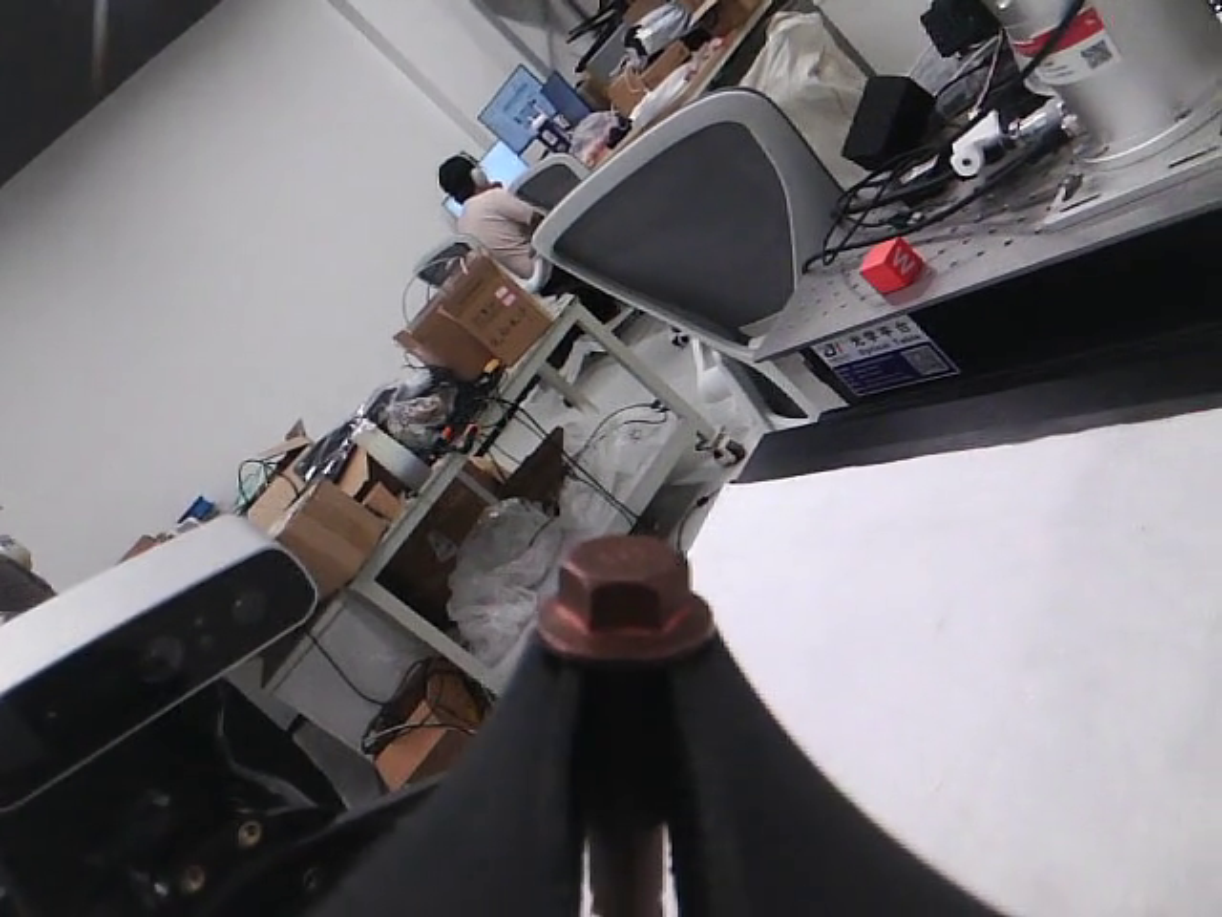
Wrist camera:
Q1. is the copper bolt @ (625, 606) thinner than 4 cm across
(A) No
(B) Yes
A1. B

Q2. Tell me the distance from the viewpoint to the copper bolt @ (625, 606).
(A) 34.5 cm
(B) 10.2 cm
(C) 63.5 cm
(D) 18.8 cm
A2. B

